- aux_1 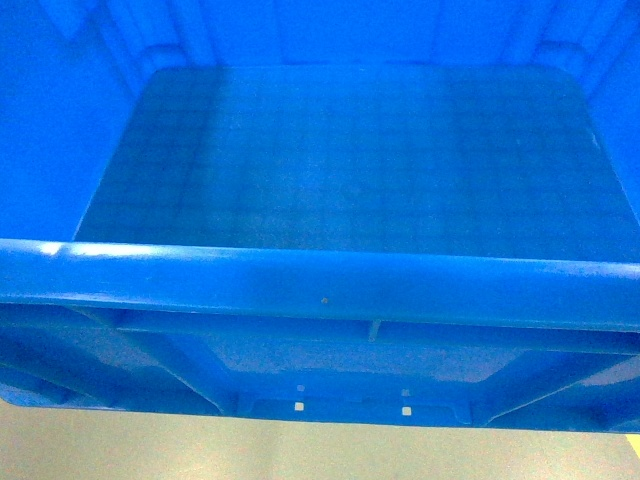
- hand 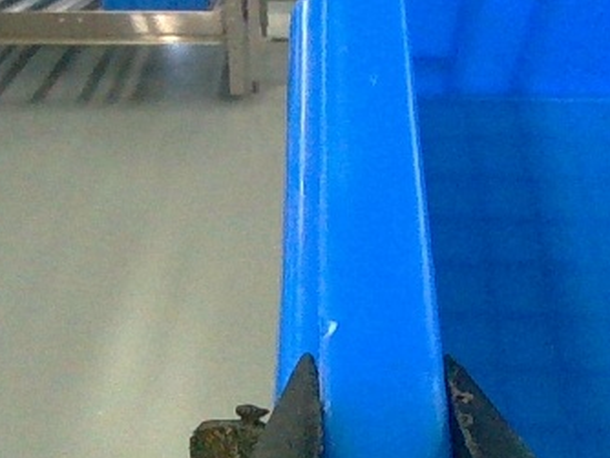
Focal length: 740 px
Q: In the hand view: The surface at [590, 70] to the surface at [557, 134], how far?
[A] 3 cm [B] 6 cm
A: [A]
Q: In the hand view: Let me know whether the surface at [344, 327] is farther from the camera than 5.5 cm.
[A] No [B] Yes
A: [B]
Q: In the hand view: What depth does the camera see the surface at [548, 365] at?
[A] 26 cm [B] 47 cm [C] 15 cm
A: [A]
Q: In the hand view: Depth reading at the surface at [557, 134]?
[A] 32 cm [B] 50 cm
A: [A]
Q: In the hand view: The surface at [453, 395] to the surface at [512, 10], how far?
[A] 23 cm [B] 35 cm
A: [A]
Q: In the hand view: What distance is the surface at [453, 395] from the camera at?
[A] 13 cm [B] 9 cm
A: [B]
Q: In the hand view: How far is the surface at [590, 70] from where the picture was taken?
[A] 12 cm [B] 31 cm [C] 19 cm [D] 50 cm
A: [B]
